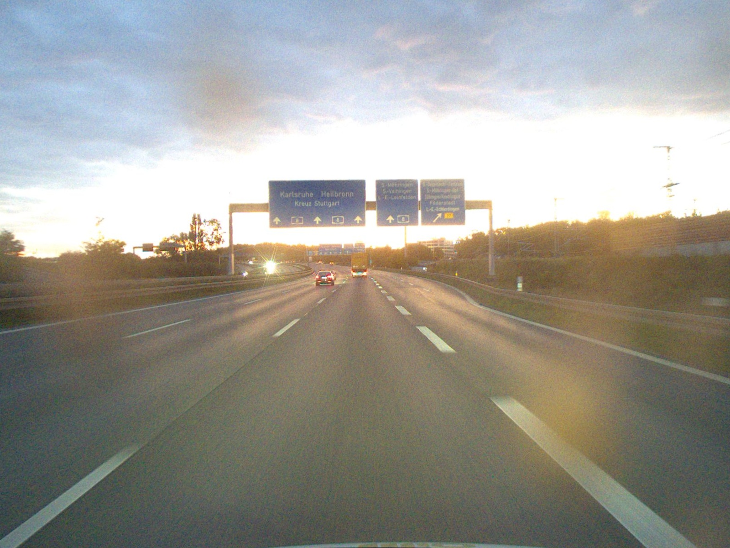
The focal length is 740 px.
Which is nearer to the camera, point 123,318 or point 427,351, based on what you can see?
point 427,351

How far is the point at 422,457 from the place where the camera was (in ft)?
20.3

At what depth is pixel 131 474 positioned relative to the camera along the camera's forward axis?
5707 mm

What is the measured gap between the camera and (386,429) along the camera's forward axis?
7284mm

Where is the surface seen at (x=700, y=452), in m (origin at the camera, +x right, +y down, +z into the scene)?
(2.95, 1.49, 6.43)

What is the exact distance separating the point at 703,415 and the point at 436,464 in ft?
12.0

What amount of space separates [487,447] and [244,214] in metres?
64.3

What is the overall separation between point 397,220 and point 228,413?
60.8m

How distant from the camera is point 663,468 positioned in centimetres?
585

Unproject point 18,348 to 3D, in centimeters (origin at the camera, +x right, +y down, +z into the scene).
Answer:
(-727, 148, 1557)

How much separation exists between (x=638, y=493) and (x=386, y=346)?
406 inches

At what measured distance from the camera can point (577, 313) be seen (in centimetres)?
2158

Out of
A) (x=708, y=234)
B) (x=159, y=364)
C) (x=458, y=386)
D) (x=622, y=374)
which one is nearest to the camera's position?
(x=458, y=386)

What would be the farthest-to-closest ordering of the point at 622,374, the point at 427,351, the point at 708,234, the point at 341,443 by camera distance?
1. the point at 708,234
2. the point at 427,351
3. the point at 622,374
4. the point at 341,443

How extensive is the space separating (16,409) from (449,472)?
213 inches

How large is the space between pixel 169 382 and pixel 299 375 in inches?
76.4

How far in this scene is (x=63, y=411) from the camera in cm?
841

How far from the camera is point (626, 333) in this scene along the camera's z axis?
1717 cm

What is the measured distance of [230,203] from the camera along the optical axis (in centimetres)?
6873

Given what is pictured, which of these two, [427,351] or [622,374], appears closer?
[622,374]

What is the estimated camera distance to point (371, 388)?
9.93m

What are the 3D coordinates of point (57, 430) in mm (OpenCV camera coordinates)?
(-3090, 1499, 7461)

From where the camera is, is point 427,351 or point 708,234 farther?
point 708,234
